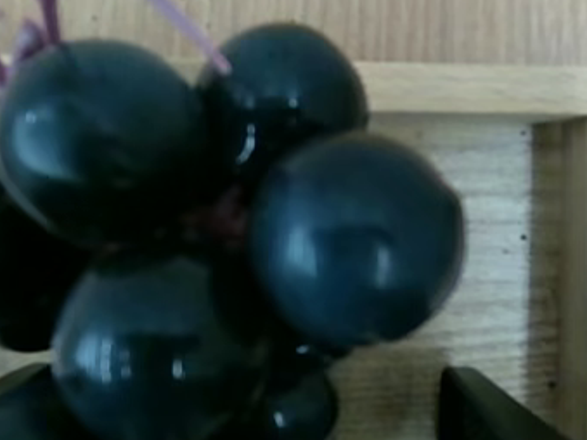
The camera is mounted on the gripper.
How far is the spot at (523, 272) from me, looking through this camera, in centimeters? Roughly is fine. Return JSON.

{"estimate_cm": 12}

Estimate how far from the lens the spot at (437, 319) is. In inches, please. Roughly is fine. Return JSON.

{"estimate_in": 5}

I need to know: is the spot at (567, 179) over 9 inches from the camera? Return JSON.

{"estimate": false}

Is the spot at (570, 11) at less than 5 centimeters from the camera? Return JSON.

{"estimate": false}

